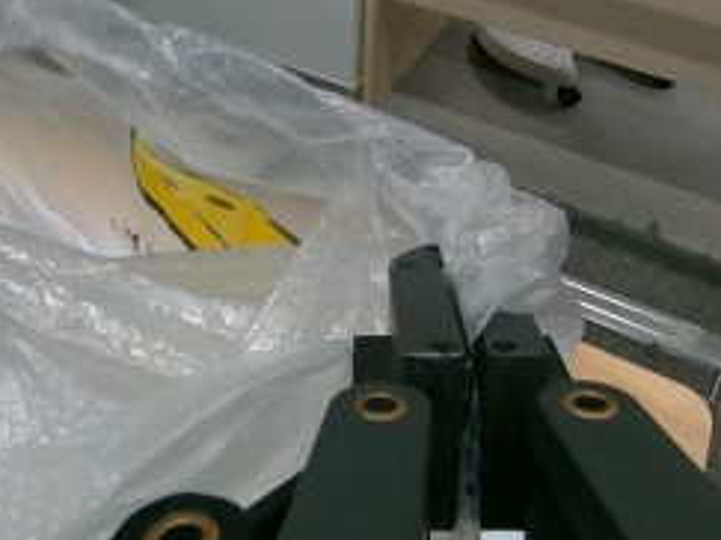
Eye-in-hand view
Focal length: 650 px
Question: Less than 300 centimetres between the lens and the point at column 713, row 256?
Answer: Yes

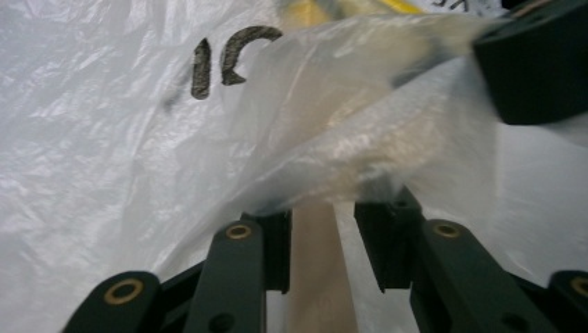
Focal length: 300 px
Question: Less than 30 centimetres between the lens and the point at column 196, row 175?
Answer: Yes

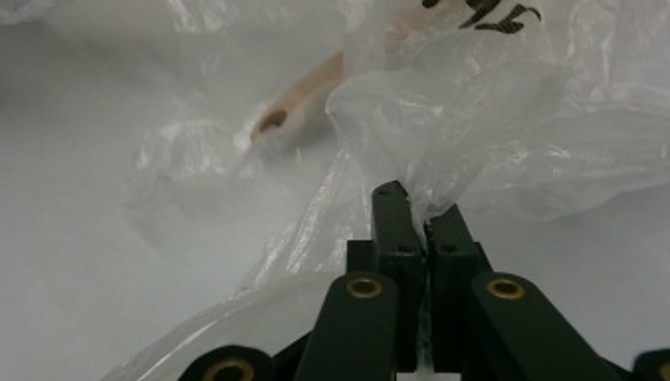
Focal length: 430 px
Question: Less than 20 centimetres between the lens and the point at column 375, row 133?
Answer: Yes

